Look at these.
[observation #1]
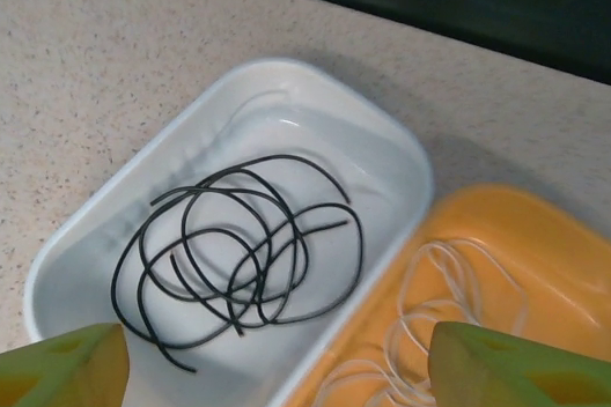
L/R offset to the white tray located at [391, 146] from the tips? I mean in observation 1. 7.9 centimeters right, more or less.
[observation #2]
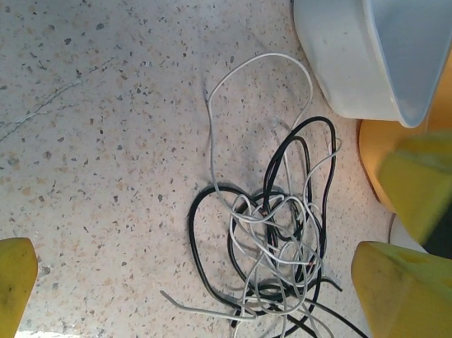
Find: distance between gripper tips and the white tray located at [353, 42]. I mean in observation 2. About 20.4 centimeters from the white tray located at [353, 42].
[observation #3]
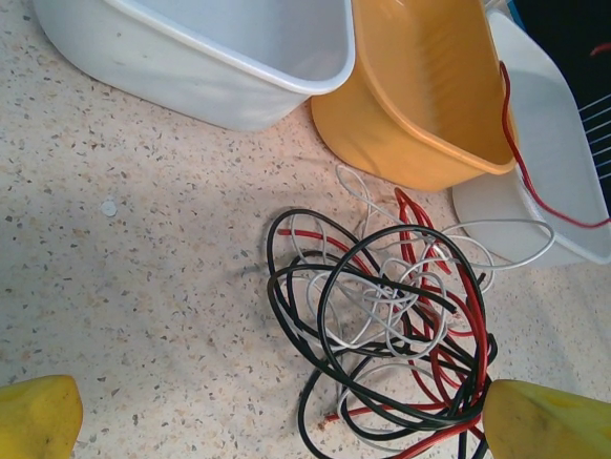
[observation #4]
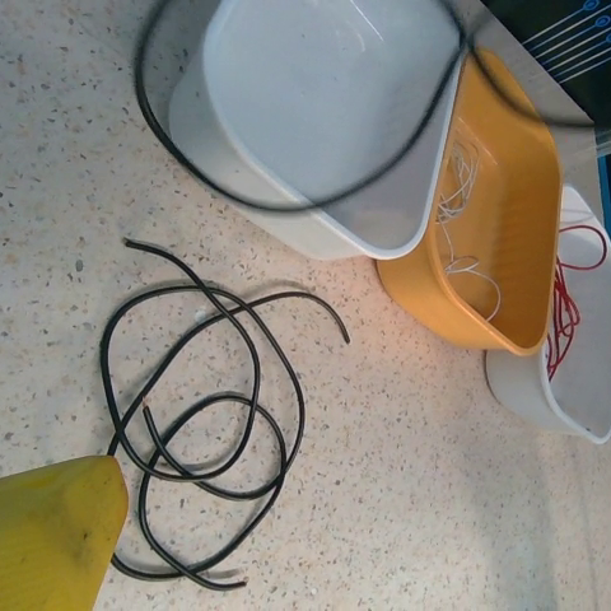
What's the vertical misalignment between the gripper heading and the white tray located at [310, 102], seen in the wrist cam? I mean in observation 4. Move 4.2 centimeters up.
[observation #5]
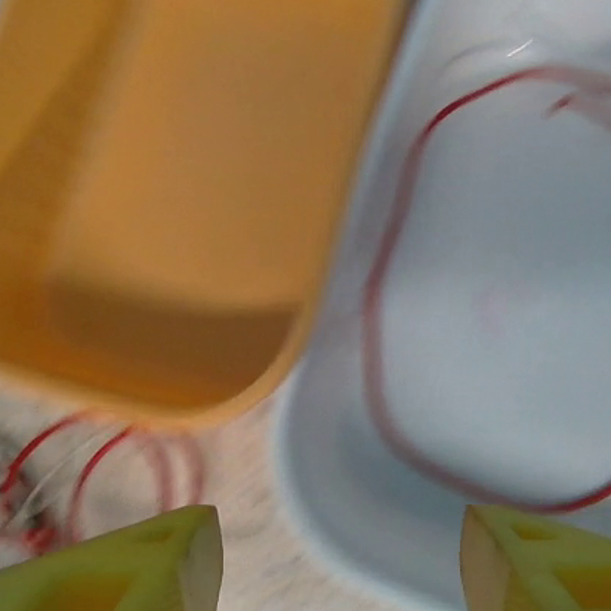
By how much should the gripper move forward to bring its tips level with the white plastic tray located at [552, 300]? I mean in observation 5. I'd say 15.5 centimeters.
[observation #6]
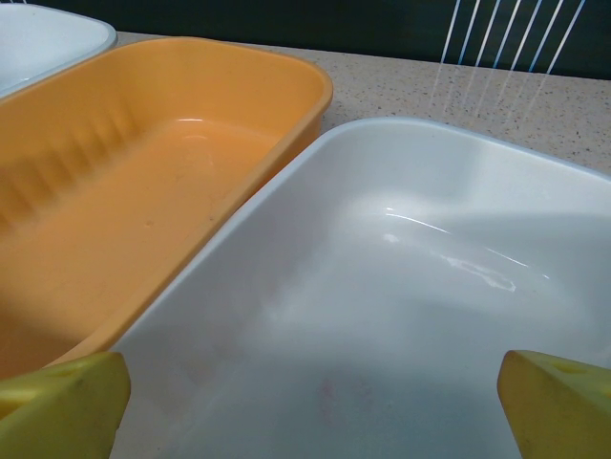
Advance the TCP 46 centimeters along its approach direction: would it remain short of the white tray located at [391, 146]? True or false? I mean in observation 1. False.
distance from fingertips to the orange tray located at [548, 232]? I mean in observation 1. It measures 25.7 centimeters.
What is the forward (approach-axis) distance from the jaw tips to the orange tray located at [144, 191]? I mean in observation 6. 16.2 centimeters in the pointing direction.
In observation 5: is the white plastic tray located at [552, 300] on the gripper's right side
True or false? True.
